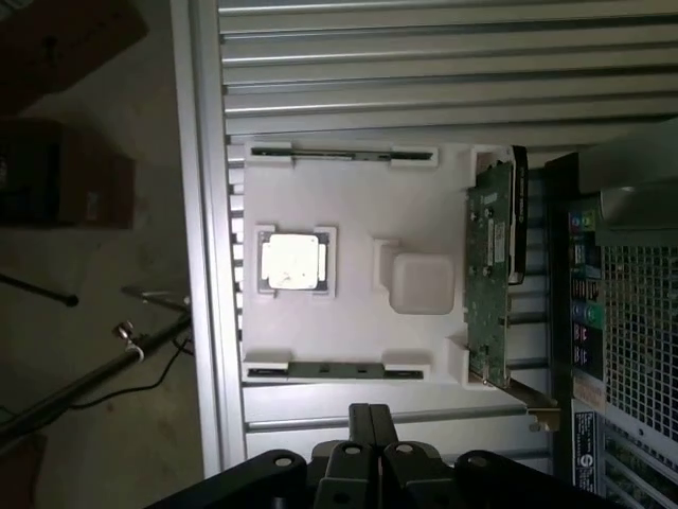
**Question:** What distance is there between the thin green ram stick at x=335, y=370 and the white plastic tray at x=355, y=200? Answer in mm.
**Answer:** 135 millimetres

**Question:** Which one's further back, the surface at x=175, y=436 or the thin green ram stick at x=335, y=370?
**Answer:** the surface at x=175, y=436

**Question:** From the camera, how far is the white plastic tray at x=355, y=200? Answer in mm.
**Answer:** 333 millimetres

**Question:** Depth reading at the surface at x=640, y=305? Answer in mm.
**Answer:** 254 millimetres

**Question:** distance camera the surface at x=636, y=106
Answer in mm.
**Answer:** 341 millimetres

